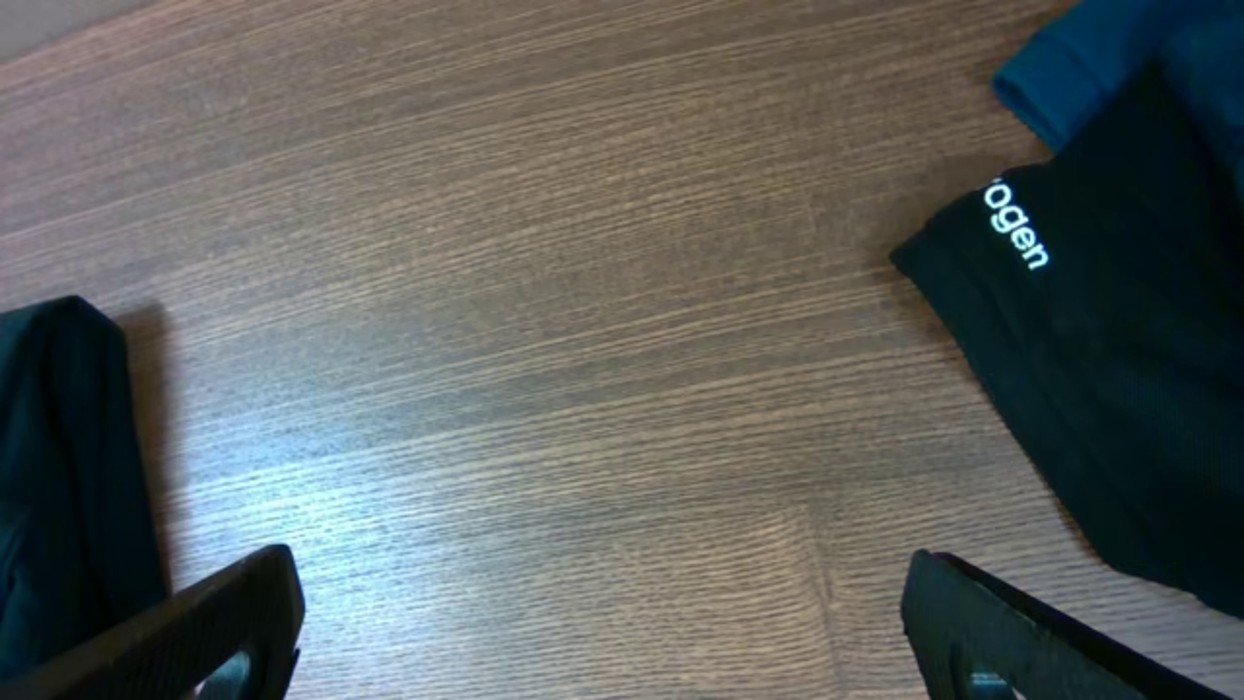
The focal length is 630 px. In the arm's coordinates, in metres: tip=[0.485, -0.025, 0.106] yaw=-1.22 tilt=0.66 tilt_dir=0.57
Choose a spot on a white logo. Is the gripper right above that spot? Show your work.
White logo: at (1007, 220)
Spot straight below the gripper: (675, 527)
Error right in the picture: about 0.101 m
Error up in the picture: about 0.090 m
Picture right, in the arm's axes = (cos(yaw), sin(yaw)) = (cos(-1.22), sin(-1.22)) = (0.344, -0.939)
Picture up, in the arm's axes = (-sin(yaw), cos(yaw)) = (0.939, 0.344)
Move = error right * picture right + error up * picture up = 0.101 * (0.344, -0.939) + 0.090 * (0.939, 0.344) = (0.119, -0.064) m
Goal = tip + move = (0.485, -0.025) + (0.119, -0.064) = (0.604, -0.089) m
Length of the move = sqrt(0.119^2 + (-0.064)^2) = 0.135 m
Lined up (within 0.02 m)? 0.135 >= 0.02, so no
